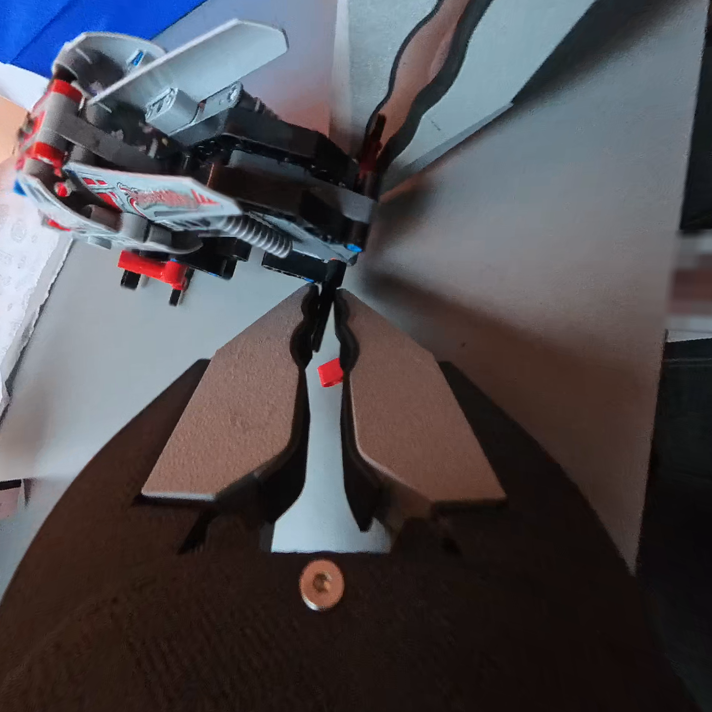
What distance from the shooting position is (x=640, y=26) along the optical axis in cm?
12.6

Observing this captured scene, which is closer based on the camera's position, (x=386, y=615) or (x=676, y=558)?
(x=386, y=615)

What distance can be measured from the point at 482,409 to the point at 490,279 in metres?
0.067

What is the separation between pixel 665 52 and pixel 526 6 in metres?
0.058

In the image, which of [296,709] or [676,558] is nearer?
[296,709]

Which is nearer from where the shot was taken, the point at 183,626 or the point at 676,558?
the point at 183,626

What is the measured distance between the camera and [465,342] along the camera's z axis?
5.37 inches

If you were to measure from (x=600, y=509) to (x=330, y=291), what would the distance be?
0.344ft

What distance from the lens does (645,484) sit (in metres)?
0.111

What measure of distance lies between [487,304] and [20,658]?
0.449 ft

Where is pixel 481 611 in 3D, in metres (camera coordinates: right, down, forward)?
(0.016, 0.032, 0.052)

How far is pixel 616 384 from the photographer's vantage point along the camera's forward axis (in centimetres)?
11.6

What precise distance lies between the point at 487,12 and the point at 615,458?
0.131 metres

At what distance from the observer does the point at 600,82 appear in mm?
129

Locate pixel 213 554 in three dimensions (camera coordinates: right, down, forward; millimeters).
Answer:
(-21, 28, 55)

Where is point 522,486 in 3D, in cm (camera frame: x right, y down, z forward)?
(2.9, 2.3, 7.1)

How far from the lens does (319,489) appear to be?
0.499 feet

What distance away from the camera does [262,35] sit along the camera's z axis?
8.1 cm

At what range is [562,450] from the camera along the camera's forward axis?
0.393ft

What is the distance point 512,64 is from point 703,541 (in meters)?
0.210

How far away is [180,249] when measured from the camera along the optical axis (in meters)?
0.116
